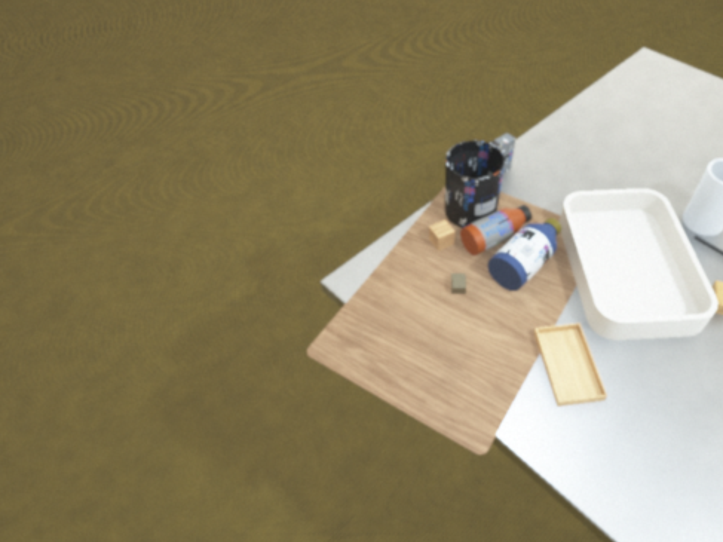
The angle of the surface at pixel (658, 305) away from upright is 90 deg.
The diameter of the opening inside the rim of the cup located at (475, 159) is 9.1 cm.
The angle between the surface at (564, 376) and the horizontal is 0 deg.
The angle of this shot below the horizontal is 51 deg.
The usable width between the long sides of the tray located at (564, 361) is 6.2 cm.
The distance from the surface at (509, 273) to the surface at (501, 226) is 9.5 cm.
